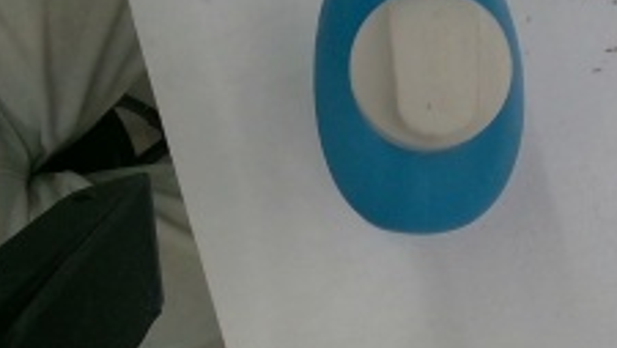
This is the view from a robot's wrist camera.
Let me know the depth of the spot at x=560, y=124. 30.1 cm
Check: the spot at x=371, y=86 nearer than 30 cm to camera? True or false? true
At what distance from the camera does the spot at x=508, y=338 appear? 29.7 cm
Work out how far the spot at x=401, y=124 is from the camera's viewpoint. 11.6 cm
